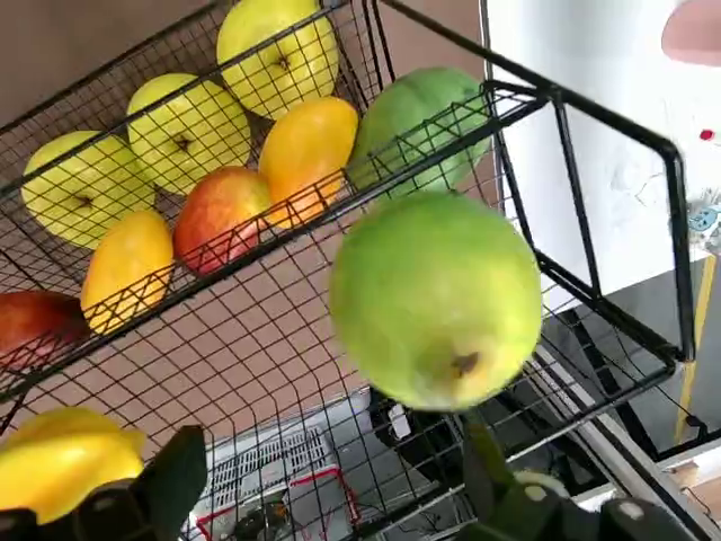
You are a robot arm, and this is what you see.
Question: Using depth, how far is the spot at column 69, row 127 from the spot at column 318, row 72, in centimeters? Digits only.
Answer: 26.2

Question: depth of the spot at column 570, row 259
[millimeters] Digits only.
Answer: 667

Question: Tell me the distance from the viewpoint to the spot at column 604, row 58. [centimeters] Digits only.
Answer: 53.2

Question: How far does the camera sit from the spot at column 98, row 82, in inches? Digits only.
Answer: 16.6

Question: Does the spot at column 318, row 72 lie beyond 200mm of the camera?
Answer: Yes.

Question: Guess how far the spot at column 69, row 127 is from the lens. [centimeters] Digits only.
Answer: 43.4

